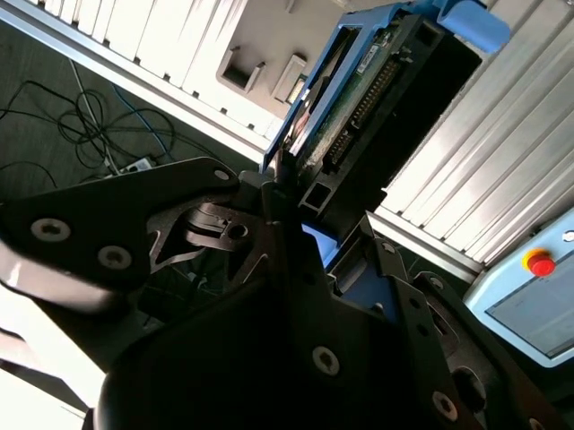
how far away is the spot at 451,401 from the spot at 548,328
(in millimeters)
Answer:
The distance is about 607 mm.
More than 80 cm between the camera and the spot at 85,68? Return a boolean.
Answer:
True
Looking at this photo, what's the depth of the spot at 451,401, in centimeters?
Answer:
Maybe 7.3 cm.
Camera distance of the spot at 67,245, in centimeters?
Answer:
I'd estimate 6.7 cm.
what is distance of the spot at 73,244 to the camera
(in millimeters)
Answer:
It's roughly 67 mm from the lens.
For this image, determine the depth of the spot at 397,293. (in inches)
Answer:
I'd say 3.9 in.
